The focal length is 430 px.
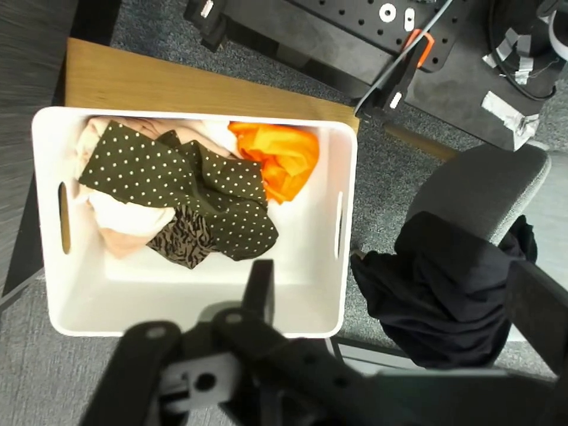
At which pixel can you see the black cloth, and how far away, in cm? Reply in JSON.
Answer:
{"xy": [438, 290], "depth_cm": 59.6}

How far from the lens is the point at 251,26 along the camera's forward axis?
51.9 cm

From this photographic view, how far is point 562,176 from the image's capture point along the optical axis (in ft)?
2.913

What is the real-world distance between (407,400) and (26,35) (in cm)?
103.2

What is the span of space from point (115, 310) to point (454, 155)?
0.756 m

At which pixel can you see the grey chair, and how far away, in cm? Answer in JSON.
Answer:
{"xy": [474, 184], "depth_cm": 74.0}

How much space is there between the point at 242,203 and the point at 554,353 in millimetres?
525

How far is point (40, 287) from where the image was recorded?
4.752ft

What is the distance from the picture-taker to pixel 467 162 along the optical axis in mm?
862

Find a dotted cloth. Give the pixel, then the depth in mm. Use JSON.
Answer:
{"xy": [154, 171], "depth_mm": 574}

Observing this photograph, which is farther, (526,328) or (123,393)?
(526,328)

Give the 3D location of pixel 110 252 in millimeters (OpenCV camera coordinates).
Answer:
(-277, 63, 713)

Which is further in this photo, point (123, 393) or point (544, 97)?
point (544, 97)

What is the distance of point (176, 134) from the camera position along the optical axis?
1.921ft

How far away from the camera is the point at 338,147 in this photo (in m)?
0.598

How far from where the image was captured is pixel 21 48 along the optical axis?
882 mm

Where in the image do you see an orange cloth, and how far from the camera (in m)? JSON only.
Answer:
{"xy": [281, 157], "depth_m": 0.634}

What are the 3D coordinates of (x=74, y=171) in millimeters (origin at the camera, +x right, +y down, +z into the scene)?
(-277, -55, 596)

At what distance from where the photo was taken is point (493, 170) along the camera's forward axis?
732mm

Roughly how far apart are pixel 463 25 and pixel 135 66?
464mm
